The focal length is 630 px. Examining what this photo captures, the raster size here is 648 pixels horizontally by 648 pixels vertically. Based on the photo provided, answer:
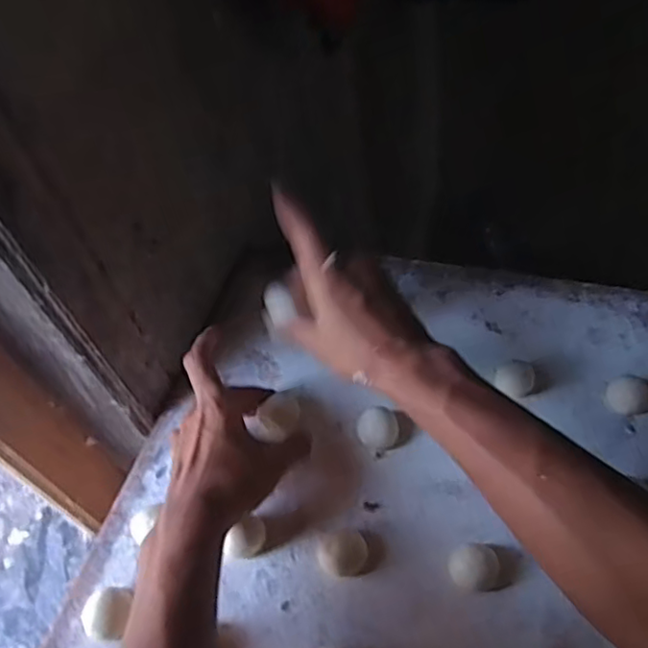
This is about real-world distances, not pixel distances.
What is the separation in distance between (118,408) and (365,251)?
56.9cm

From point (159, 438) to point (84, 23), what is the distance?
0.963 ft

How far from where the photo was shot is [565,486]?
324 mm

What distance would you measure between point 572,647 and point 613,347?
254 millimetres

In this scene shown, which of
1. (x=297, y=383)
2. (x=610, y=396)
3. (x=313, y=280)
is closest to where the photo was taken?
(x=313, y=280)

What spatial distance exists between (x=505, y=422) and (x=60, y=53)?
34.7 centimetres

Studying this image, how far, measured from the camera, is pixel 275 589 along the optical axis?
434 millimetres

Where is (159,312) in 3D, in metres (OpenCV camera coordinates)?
(-0.130, -0.006, 0.537)

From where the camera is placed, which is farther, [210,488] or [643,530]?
[210,488]

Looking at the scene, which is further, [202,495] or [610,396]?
[610,396]

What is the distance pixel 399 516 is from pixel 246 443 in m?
0.13

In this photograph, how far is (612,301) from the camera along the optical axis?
1.796ft

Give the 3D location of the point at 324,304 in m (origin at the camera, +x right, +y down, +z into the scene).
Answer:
(0.002, -0.011, 0.425)

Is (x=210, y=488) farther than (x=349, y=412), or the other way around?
(x=349, y=412)

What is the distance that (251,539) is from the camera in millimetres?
445

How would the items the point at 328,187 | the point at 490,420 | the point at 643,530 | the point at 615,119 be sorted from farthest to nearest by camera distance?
the point at 615,119
the point at 328,187
the point at 490,420
the point at 643,530

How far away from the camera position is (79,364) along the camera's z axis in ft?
1.56

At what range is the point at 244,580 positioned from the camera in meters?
0.44

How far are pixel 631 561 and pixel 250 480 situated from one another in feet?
0.79

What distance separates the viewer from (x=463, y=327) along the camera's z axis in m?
0.55

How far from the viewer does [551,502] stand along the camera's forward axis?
12.78 inches

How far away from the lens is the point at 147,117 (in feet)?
1.68

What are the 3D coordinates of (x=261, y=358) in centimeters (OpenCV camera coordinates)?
(-5.2, 3.4, 56.8)
